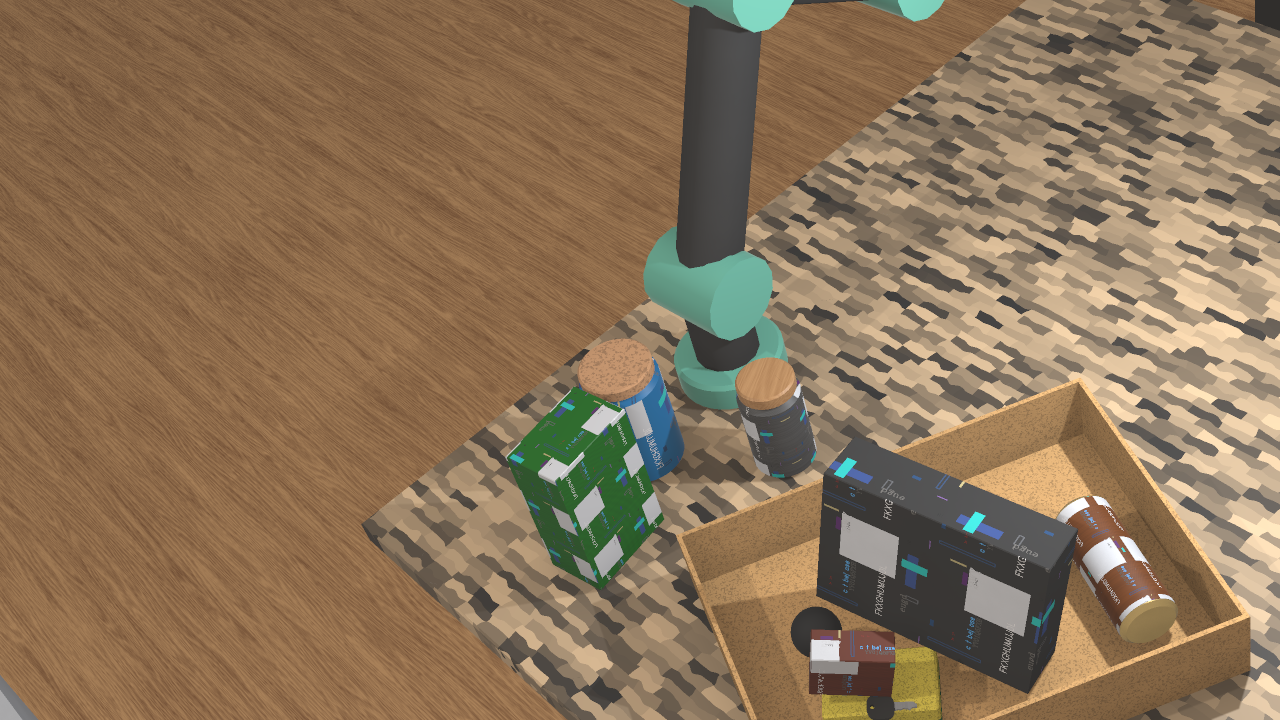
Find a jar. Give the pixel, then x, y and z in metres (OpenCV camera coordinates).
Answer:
[639, 397], at (0.000, 0.036, 1.702)

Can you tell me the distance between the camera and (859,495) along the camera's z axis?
1.472m

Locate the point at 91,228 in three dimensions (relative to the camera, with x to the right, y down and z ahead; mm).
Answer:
(-1104, -265, 3591)

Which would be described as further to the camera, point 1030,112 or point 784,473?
point 1030,112

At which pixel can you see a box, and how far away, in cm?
(586,487), 162.8 cm

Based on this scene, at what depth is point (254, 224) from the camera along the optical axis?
3.467m

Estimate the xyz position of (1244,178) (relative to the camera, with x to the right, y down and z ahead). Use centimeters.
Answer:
(63.7, -19.1, 188.0)

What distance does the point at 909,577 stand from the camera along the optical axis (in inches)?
58.82

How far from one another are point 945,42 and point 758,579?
1916mm

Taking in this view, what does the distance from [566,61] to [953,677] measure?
7.474 feet

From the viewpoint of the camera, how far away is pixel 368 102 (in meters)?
3.667

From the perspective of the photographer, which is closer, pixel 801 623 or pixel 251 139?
pixel 801 623

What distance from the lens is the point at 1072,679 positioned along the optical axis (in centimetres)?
150.8

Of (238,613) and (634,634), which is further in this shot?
(238,613)

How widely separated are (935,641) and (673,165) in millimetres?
1868

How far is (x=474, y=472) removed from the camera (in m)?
1.851

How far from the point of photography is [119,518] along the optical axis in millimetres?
2980

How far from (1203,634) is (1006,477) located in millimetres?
293

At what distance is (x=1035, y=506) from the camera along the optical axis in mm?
1643
